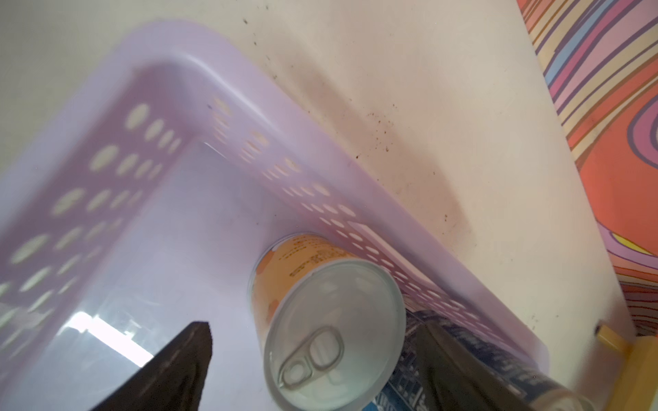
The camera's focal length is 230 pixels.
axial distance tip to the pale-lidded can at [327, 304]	1.1 cm
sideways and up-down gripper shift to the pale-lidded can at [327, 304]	0.4 cm to the right and 0.5 cm up
